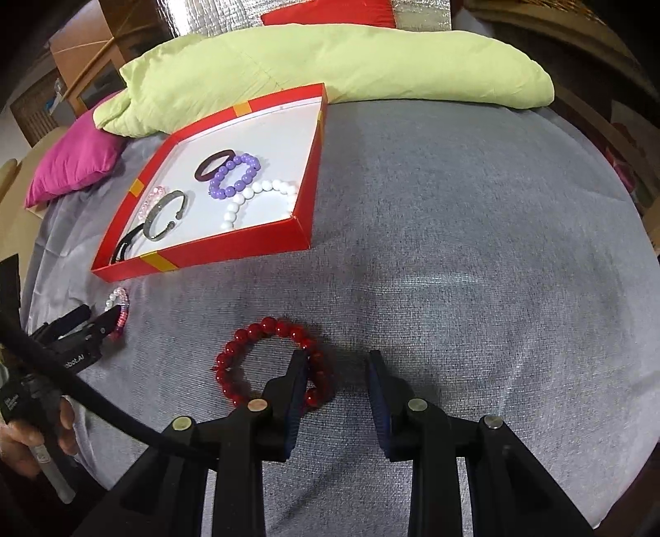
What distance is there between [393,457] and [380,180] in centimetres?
18.7

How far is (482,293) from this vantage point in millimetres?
131

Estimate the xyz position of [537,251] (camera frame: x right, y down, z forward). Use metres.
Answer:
(0.145, -0.028, 0.137)

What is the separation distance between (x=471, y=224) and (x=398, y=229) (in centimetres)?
5.5

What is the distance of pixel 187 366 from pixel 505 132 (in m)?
0.392

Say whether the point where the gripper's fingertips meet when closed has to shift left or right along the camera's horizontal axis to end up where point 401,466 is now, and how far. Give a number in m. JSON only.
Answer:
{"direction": "right", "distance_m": 0.032}

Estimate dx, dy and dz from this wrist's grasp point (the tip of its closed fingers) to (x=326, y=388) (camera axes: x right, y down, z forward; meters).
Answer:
(-0.005, 0.012, -0.009)

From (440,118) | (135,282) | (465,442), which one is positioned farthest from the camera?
(440,118)

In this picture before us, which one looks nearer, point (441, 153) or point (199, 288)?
point (199, 288)

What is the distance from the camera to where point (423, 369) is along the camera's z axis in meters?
0.119

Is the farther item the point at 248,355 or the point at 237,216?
the point at 237,216

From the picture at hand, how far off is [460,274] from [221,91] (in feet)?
1.346

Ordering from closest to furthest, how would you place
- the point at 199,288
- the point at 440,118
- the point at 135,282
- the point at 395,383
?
the point at 395,383 < the point at 199,288 < the point at 135,282 < the point at 440,118

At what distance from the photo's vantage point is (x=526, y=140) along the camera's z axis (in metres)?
0.197

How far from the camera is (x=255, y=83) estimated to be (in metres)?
0.265

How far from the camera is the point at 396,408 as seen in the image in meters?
0.075

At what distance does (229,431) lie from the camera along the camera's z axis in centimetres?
6.4

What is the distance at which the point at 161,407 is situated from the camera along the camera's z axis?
0.434 ft

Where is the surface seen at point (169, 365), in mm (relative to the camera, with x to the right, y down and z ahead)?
(-116, 52, 145)

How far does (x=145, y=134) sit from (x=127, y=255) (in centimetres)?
35.0

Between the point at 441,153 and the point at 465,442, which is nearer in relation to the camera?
the point at 465,442

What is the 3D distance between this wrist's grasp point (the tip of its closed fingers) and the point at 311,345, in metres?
0.016

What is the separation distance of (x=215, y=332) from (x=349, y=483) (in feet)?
0.394

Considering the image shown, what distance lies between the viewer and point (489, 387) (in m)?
0.107

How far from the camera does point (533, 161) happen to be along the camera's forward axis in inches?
7.09

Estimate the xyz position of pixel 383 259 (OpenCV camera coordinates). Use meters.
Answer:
(0.030, -0.019, 0.153)

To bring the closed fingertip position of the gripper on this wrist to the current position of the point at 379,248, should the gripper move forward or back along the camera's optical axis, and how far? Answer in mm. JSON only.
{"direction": "forward", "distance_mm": 28}
